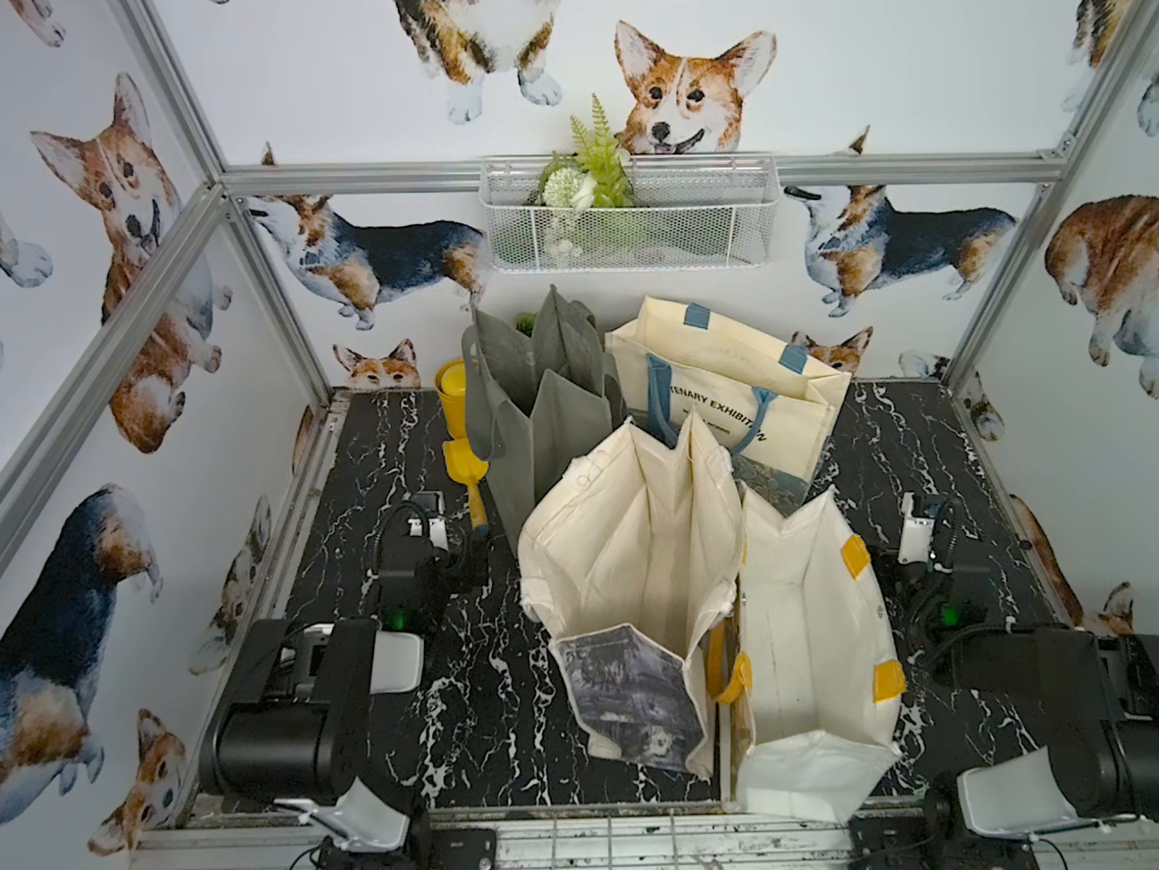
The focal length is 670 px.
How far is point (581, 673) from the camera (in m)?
0.695
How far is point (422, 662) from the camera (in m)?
0.697
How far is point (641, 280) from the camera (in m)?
1.118
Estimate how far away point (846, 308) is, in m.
1.167
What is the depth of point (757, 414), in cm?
92.6
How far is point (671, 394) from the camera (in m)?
1.008
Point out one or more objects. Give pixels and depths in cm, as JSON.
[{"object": "cream canvas bag with print", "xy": [632, 549], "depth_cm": 93.1}, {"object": "cream bag with blue handles", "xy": [771, 402], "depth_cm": 90.4}, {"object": "grey-green canvas bag", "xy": [542, 388], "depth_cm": 85.2}, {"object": "white bag with yellow handles", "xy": [811, 665], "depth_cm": 89.3}, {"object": "yellow plastic toy shovel", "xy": [468, 464], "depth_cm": 112.3}]
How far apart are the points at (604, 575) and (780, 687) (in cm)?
27.3
